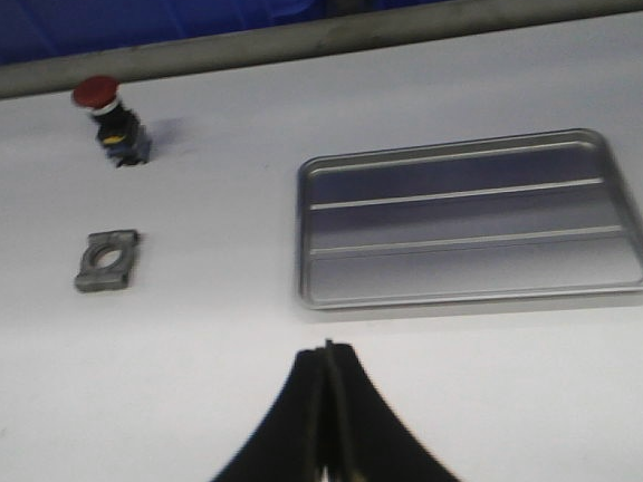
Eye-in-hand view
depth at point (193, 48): 56 cm
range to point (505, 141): 43 cm
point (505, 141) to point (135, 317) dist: 31 cm
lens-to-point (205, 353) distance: 37 cm
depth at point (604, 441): 30 cm
